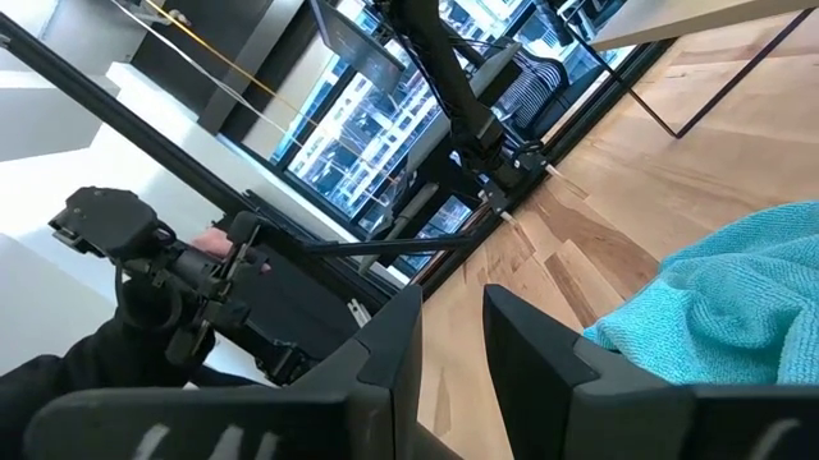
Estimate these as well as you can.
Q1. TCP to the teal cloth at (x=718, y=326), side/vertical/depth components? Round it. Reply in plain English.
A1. Travel 15 cm to the right, 7 cm down and 10 cm forward.

